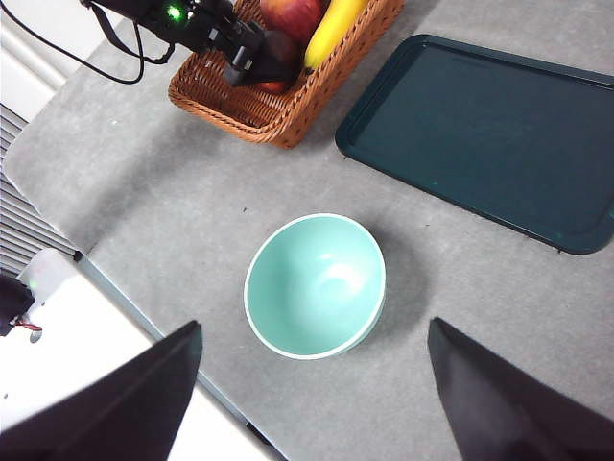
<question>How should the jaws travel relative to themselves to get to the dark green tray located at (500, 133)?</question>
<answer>168 millimetres right / 10 millimetres up / 295 millimetres forward</answer>
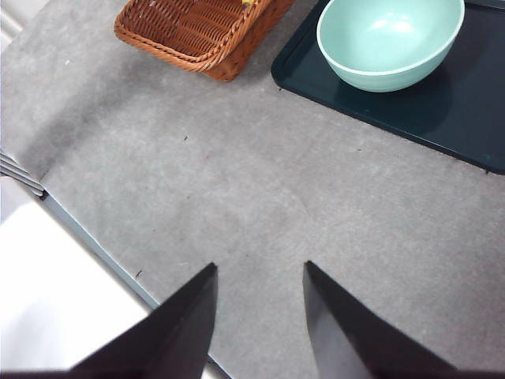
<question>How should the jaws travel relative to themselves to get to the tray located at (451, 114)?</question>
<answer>168 millimetres right / 20 millimetres up / 210 millimetres forward</answer>
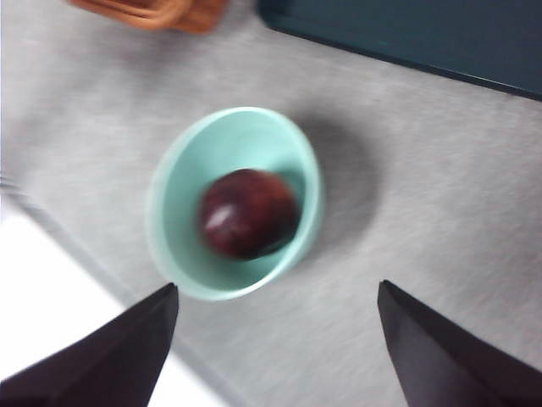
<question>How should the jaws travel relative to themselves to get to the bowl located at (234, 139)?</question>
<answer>33 millimetres left / 14 millimetres up / 174 millimetres forward</answer>
